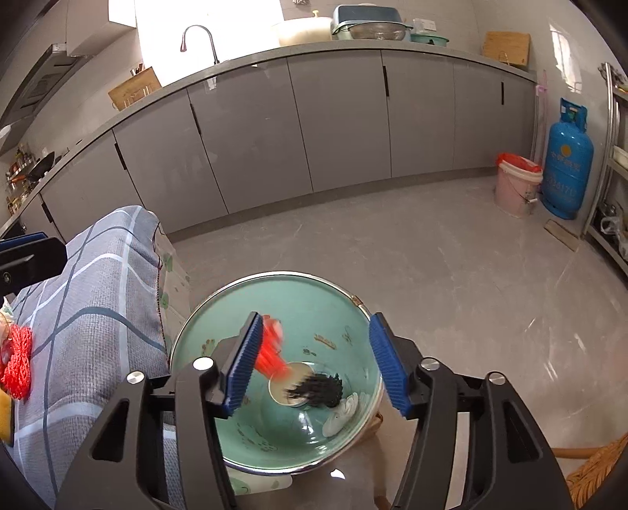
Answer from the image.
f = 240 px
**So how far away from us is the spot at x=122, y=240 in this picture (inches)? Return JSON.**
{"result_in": 10.5}

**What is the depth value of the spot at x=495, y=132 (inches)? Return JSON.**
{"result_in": 39.3}

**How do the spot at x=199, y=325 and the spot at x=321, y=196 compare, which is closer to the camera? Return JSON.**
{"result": "spot at x=199, y=325"}

